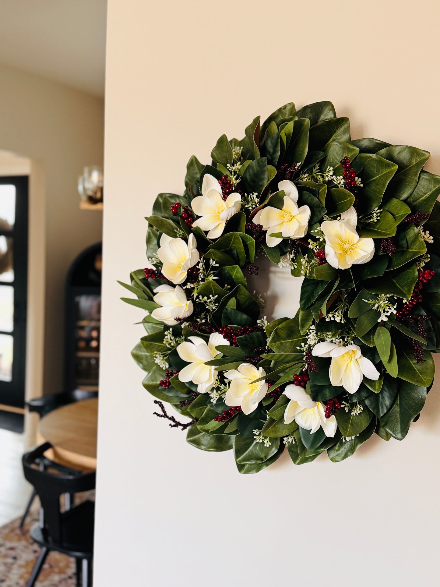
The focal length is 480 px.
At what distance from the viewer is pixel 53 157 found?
3.92 metres

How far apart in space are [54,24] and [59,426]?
2.33 meters

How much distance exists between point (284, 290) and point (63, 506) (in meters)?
3.14

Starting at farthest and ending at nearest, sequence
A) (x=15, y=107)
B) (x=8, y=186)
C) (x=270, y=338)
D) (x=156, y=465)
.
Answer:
1. (x=8, y=186)
2. (x=15, y=107)
3. (x=156, y=465)
4. (x=270, y=338)

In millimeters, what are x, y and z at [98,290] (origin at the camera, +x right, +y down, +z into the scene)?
(-980, -22, 3895)

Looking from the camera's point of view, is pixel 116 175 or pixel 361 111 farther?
pixel 116 175

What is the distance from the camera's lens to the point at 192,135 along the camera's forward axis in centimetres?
96

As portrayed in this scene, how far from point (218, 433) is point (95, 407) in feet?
7.10

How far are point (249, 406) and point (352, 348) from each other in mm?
199

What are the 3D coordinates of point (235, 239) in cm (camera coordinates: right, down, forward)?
(3, -9, 82)

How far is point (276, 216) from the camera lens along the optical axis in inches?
30.4

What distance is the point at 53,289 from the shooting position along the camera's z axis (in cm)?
402

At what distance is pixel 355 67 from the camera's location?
0.80 metres

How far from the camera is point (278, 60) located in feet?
2.85

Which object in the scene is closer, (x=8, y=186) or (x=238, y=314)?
(x=238, y=314)

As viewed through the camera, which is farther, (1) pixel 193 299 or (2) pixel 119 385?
(2) pixel 119 385

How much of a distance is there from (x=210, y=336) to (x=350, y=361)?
0.81 ft

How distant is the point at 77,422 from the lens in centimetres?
259

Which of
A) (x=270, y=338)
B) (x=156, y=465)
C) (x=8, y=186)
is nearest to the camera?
(x=270, y=338)

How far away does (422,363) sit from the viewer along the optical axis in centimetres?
70

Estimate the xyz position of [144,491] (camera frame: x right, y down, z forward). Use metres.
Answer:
(-0.16, 0.42, 1.02)

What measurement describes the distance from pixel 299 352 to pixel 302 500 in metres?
0.29

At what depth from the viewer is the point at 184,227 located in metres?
0.86
